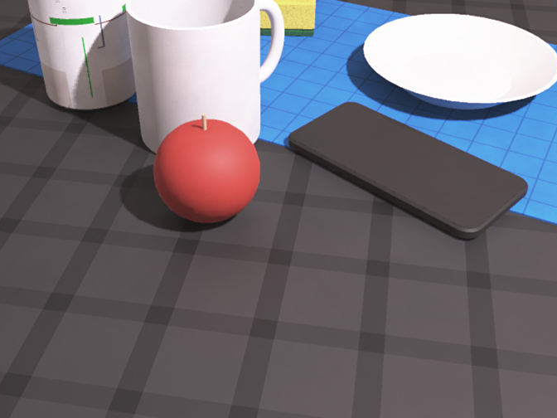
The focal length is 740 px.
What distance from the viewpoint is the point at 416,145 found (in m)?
0.530

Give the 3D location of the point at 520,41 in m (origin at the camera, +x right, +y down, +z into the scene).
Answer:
(0.208, -0.144, 0.640)

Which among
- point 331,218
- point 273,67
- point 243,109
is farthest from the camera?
point 273,67

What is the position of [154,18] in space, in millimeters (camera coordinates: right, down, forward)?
(-89, -137, 534)

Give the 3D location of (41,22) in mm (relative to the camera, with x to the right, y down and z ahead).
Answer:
(-172, -135, 536)

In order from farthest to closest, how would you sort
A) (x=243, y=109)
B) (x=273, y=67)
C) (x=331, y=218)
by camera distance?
(x=273, y=67)
(x=243, y=109)
(x=331, y=218)

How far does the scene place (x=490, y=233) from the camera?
0.470 meters

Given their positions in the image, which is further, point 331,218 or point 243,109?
point 243,109

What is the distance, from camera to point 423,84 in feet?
2.000

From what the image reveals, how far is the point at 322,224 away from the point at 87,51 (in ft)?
0.724

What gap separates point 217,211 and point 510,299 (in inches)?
6.99

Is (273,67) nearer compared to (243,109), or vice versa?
(243,109)

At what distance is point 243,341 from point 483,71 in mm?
354

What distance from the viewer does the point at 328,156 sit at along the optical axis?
0.518 m

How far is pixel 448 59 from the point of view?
25.39 inches

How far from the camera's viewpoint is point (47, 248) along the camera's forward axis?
1.488 ft

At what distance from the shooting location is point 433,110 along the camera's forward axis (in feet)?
1.917

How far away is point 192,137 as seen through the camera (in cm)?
44.2

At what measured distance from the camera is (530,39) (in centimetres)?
63.5

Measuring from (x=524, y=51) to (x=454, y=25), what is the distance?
6.8 centimetres

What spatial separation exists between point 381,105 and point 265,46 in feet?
0.460

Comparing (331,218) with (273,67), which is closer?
(331,218)

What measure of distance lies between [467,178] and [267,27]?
0.271 m
